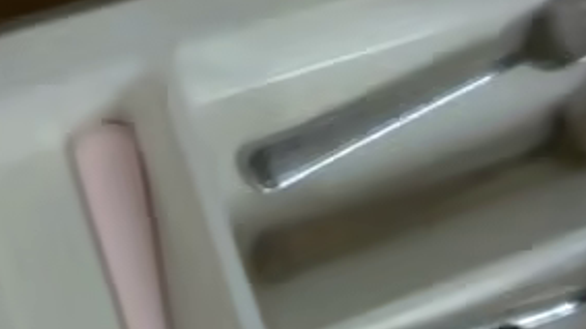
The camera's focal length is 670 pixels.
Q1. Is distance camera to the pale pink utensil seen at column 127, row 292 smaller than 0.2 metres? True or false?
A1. false

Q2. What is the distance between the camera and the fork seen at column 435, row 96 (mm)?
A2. approx. 279 millimetres

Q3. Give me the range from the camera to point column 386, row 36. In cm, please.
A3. approx. 26.9 centimetres

